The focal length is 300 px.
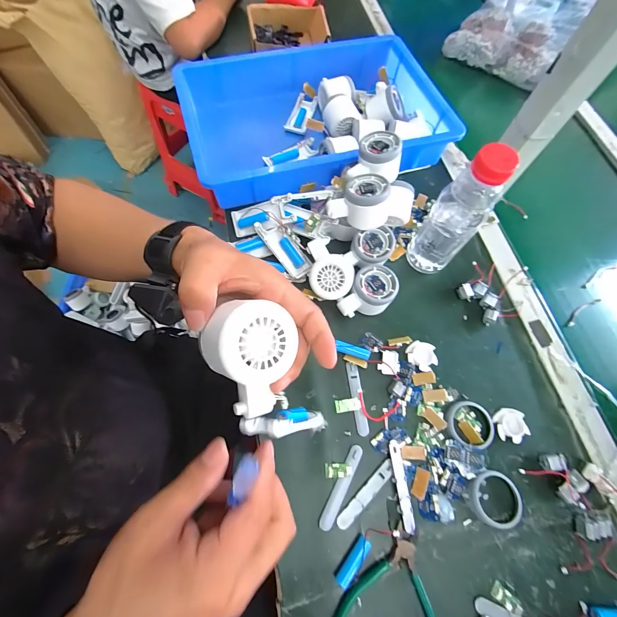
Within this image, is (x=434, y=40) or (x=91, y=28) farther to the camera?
(x=91, y=28)

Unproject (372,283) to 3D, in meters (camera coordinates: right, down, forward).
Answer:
(0.087, -0.034, 0.410)

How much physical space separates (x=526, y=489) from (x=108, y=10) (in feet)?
3.85

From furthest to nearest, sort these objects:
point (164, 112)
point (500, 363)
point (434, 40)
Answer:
point (164, 112) → point (434, 40) → point (500, 363)

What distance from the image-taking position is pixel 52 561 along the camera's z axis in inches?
9.72

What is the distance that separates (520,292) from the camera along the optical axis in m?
0.46

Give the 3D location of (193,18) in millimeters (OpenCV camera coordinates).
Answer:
(-233, -586, 609)

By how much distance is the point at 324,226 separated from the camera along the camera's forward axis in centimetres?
45.7

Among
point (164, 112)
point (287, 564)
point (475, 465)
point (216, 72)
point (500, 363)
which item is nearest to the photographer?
point (287, 564)

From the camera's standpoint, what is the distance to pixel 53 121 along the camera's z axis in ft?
4.42

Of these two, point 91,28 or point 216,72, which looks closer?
point 216,72

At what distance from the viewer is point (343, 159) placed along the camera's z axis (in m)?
0.46

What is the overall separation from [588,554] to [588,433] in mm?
133

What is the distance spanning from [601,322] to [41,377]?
0.68 meters

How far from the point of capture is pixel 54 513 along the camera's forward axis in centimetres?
22.5

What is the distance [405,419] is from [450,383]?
84mm

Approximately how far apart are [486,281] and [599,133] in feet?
1.48

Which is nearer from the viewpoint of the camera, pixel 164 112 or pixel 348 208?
pixel 348 208

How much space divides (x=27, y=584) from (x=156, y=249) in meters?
0.28

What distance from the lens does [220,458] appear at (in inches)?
8.24

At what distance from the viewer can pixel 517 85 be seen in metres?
0.67

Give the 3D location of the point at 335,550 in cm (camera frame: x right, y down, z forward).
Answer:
(3.0, 26.7, 33.2)

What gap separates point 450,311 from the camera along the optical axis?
1.492ft
